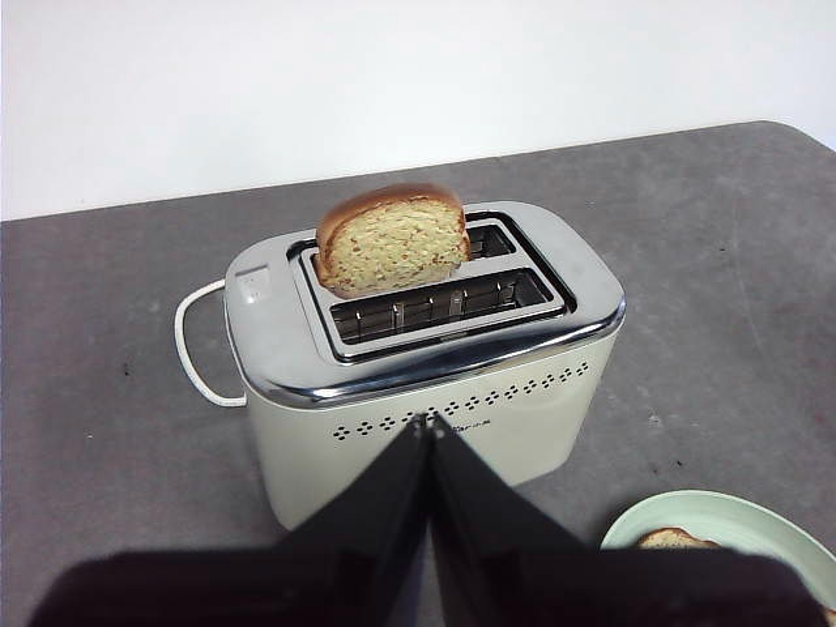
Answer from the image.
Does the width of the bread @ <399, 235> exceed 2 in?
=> yes
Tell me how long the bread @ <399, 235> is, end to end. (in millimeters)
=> It's about 98 mm long.
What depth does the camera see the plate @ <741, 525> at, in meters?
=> It's about 0.44 m away.
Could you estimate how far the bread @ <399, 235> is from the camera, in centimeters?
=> About 39 cm.
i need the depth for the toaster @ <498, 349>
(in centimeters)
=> The camera is 34 cm from the toaster @ <498, 349>.
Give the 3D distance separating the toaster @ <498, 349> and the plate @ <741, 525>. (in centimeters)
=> I get 25 cm.
